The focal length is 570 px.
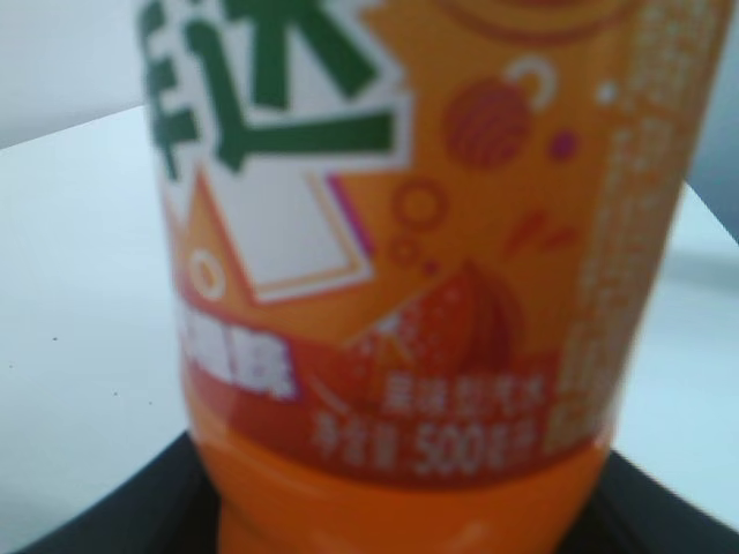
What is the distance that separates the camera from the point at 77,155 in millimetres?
560

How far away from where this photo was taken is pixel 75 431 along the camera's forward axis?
282 mm

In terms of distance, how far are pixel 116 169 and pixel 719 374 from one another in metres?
0.511

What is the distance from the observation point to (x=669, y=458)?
11.69 inches

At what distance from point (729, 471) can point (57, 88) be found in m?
0.652

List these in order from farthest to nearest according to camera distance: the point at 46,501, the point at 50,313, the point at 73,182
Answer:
1. the point at 73,182
2. the point at 50,313
3. the point at 46,501

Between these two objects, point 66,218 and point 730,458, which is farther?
point 66,218

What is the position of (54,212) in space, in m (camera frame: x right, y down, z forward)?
(-0.253, -0.036, 0.460)

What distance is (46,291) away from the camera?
0.374 m

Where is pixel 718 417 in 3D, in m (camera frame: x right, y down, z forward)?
(0.194, 0.089, 0.319)

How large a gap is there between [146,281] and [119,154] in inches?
9.16

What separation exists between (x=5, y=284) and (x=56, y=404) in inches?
4.94

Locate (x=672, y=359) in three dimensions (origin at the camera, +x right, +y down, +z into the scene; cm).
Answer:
(19.4, 6.5, 36.6)

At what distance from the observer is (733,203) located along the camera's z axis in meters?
0.694

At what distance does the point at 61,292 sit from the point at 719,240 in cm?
52.9

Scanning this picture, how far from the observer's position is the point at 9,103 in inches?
22.18

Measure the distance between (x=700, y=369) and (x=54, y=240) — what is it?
45.3cm

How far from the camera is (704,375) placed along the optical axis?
1.155 feet

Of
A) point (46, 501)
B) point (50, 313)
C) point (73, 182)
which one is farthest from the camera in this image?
point (73, 182)

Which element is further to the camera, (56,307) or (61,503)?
(56,307)

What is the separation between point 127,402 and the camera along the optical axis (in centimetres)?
30.1

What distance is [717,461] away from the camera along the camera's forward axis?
0.959ft
